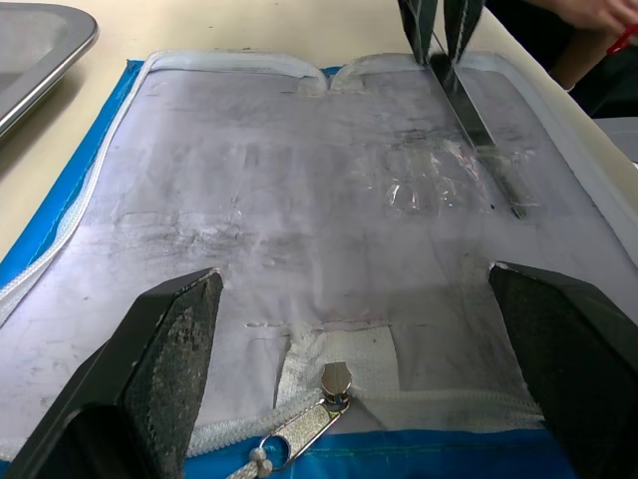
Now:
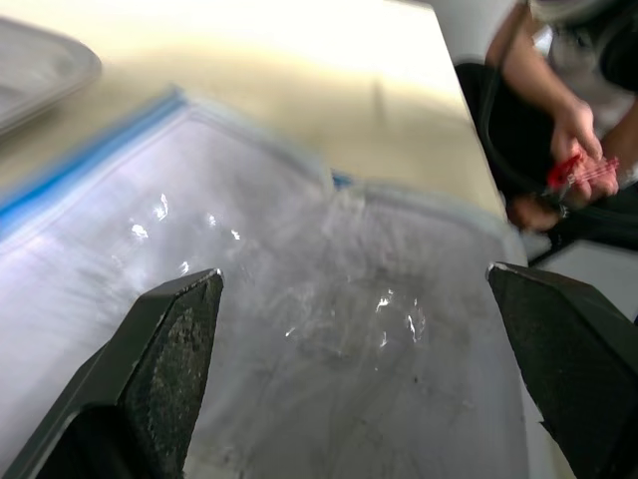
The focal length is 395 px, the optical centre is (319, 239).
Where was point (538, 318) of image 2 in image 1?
on the gripper
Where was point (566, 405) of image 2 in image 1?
on the gripper
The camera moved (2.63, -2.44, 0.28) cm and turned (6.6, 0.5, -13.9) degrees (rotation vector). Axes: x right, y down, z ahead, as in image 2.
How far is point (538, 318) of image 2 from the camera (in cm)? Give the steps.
In image 1: it moves with the camera, so can't triangulate
Depth ≈ 8.0 cm
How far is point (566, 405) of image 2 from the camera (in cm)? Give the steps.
In image 1: it moves with the camera, so can't triangulate
Depth ≈ 7.0 cm
